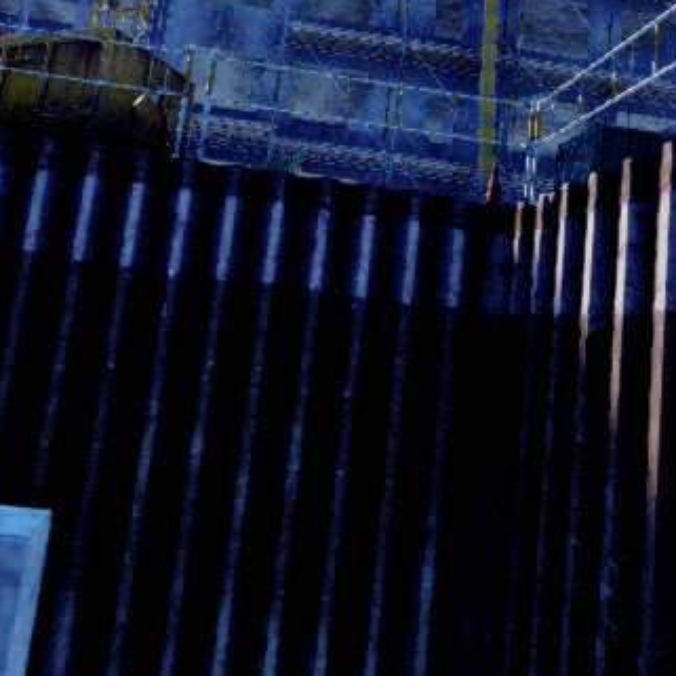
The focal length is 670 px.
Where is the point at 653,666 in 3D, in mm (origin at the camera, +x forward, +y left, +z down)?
(4905, -1987, 2029)

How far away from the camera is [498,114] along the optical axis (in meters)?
23.7

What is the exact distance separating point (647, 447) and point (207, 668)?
15.4ft

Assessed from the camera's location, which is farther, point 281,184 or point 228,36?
point 228,36

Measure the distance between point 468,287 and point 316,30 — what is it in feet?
54.9

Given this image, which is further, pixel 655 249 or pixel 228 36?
pixel 228 36

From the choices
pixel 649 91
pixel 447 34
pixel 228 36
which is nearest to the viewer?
pixel 228 36

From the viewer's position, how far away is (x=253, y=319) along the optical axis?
7.11m

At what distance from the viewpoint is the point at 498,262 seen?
749cm

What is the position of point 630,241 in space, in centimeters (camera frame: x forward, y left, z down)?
(536, -224, -80)

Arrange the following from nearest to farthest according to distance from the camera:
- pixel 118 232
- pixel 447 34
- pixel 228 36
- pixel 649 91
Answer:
pixel 118 232 → pixel 228 36 → pixel 649 91 → pixel 447 34

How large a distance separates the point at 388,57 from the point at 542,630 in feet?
68.2

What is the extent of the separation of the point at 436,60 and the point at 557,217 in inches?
723

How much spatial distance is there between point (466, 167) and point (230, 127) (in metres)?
7.87

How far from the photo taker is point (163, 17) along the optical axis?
184ft

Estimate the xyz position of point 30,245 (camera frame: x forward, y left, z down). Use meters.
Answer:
(6.66, 3.19, -0.98)

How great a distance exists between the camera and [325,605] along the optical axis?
23.9ft

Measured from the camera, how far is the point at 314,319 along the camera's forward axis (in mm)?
7170

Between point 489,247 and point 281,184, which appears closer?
point 281,184

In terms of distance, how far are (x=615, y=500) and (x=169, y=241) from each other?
464 cm

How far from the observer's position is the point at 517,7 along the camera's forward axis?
78.8 ft

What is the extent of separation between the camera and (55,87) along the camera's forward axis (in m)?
7.85

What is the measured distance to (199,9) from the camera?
72.4 feet
